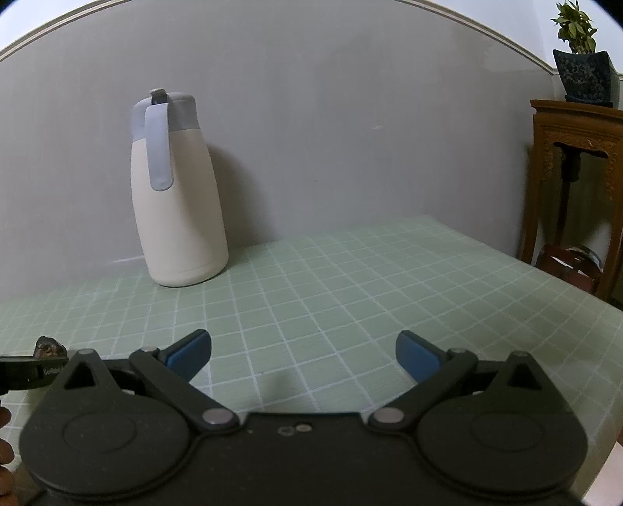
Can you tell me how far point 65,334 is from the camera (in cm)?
27.3

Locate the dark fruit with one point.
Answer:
(49, 346)

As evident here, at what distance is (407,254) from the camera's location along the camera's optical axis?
416mm

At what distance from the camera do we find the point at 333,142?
1.631ft

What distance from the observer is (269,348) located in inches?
10.02

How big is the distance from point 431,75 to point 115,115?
25.15 inches

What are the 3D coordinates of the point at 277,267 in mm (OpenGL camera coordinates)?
(-37, -3, -417)

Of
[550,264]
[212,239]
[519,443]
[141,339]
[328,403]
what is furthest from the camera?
[550,264]

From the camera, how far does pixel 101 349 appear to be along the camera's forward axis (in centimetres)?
25.1

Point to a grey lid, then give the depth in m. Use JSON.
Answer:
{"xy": [183, 115], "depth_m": 0.316}

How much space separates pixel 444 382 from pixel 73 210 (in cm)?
57.6

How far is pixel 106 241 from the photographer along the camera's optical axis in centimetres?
43.6

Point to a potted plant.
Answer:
(584, 70)

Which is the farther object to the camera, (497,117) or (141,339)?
(497,117)

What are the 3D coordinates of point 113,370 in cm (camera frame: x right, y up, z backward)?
(-6.1, -3.4, -7.4)

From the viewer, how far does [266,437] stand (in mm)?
51

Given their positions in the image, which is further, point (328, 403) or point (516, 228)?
point (516, 228)

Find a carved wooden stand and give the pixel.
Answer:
[576,187]

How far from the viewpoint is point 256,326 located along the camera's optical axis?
0.29 meters

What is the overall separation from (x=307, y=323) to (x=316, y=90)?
409 millimetres

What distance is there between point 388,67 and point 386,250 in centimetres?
37.8
